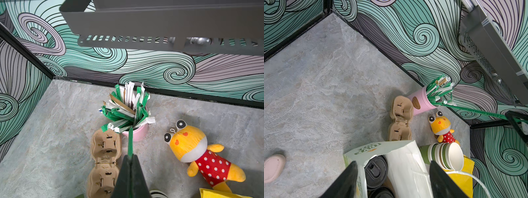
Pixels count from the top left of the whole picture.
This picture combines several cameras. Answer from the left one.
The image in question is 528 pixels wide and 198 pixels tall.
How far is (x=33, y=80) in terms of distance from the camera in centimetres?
60.9

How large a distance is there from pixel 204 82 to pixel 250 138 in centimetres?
23.5

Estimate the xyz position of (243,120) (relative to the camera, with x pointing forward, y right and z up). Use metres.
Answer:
(0.426, 0.420, -0.075)

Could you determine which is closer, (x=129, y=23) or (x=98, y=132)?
(x=129, y=23)

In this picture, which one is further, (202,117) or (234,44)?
(202,117)

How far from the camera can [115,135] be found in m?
0.421

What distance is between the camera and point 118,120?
12.56 inches

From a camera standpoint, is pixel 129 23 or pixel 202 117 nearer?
pixel 129 23

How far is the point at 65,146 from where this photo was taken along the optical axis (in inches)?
18.66

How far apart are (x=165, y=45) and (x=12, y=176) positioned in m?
0.714

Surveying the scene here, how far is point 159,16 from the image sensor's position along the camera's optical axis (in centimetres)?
14.4

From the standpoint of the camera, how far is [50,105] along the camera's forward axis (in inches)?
22.84

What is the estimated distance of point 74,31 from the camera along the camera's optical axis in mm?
201

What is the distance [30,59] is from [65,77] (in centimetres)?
17.2

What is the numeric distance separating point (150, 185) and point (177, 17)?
437 mm

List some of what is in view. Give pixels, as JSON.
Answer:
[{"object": "pink straw cup", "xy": [138, 135]}, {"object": "green wrapped straw", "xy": [130, 140]}]

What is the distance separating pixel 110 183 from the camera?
376mm

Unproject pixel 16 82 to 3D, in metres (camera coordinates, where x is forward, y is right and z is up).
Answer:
(0.541, -0.571, 0.077)
